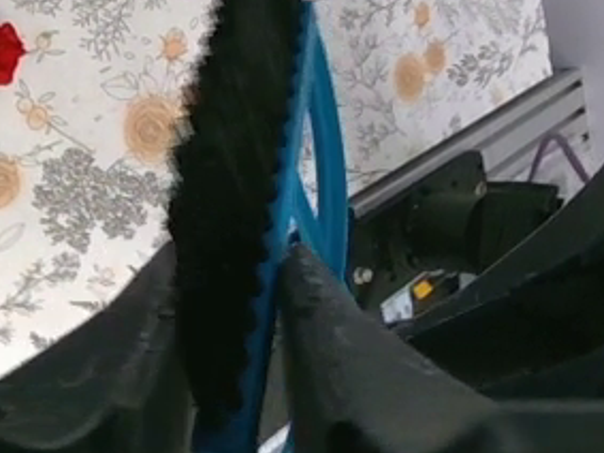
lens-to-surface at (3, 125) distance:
0.431 m
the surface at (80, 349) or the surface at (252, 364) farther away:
The surface at (252, 364)
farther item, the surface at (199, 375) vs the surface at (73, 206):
The surface at (73, 206)
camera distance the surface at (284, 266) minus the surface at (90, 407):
0.052 m
